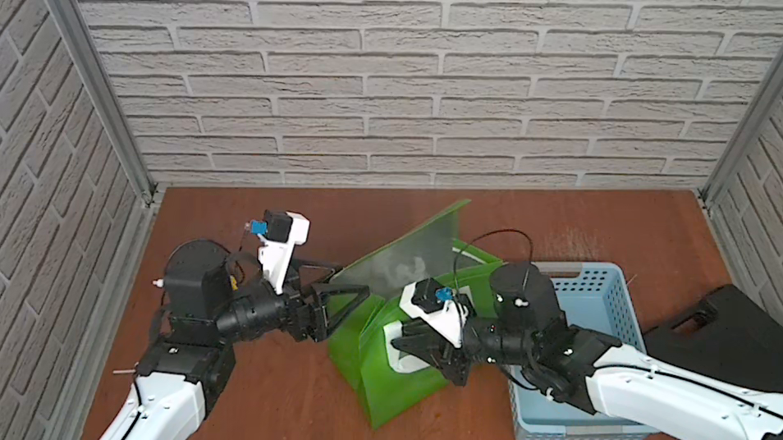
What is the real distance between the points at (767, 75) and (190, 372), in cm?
105.9
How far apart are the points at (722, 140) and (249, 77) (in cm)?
91.4
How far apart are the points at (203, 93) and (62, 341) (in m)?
0.492
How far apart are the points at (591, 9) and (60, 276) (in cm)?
96.6
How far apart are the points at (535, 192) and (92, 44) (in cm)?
86.1
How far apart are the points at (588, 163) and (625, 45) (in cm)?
26.7
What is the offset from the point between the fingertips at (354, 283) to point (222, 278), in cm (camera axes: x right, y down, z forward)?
-13.2, -1.2, -12.1
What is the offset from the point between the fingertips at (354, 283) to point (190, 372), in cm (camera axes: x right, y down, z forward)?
-14.9, 7.7, -16.7
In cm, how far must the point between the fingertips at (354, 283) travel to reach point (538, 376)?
25.0
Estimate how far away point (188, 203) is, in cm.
125.5
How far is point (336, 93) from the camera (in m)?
1.086
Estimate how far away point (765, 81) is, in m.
1.054
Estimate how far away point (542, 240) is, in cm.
115.3
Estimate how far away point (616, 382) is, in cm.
58.0
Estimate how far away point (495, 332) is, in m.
0.717
